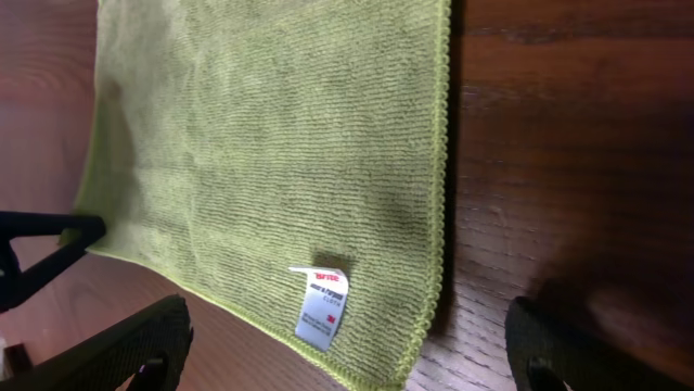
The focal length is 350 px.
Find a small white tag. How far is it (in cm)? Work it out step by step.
Position in the image: (326, 281)
Edge pixels: (319, 268), (319, 349)
Size in the image = 349 − 268 = 81 px
True size ≈ 3.1 cm
Depth = focal length × true size / size in the image = 350 × 3.1 / 81 = 13.4 cm
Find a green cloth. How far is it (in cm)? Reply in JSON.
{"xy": [268, 151], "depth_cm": 16.2}
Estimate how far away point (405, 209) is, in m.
0.120
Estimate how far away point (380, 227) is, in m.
0.126
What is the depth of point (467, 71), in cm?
10.8
